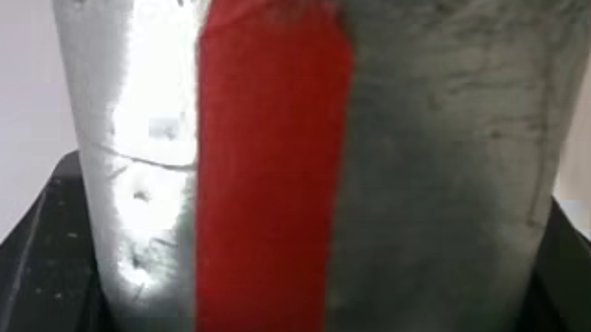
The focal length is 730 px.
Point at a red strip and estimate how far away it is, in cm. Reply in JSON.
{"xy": [274, 48], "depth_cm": 5.5}
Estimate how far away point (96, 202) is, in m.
0.06
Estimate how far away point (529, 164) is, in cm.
5.7
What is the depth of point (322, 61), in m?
0.05
